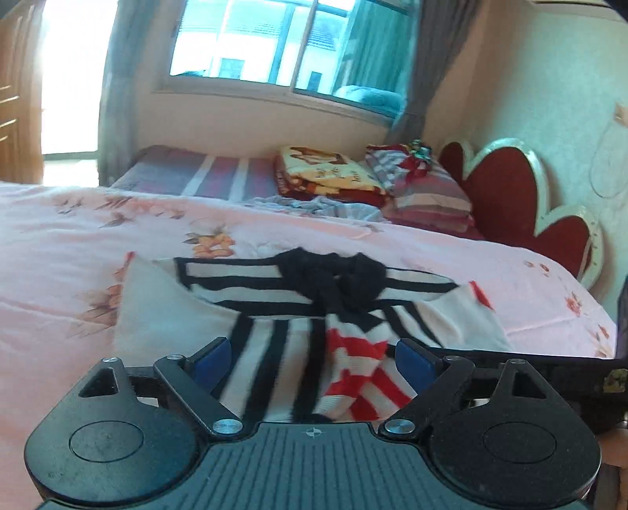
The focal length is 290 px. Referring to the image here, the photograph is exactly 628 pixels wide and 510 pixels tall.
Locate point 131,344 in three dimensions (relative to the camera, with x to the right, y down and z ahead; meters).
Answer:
(-0.145, 0.057, 0.195)

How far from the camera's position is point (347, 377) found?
0.230 metres

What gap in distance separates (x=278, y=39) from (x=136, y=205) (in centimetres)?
186.2

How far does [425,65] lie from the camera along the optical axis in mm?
1457

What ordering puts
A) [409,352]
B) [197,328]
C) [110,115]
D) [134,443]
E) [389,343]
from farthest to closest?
1. [110,115]
2. [389,343]
3. [197,328]
4. [409,352]
5. [134,443]

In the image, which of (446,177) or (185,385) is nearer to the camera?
(185,385)

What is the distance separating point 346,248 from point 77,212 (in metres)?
0.444

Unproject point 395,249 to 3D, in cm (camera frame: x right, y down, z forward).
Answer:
(13.5, -4.0, 48.8)

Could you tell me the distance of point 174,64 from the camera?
135.2 cm

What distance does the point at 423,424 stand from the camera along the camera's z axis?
0.202 ft

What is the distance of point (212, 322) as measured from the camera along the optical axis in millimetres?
256

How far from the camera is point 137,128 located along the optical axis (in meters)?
1.441

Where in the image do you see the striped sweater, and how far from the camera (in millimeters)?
[283,314], 300 millimeters

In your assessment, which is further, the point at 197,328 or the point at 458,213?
the point at 458,213

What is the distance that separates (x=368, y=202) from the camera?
53.15 inches

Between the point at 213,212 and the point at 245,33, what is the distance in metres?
1.874

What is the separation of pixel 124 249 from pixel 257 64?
1901 mm

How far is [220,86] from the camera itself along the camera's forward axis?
1457mm
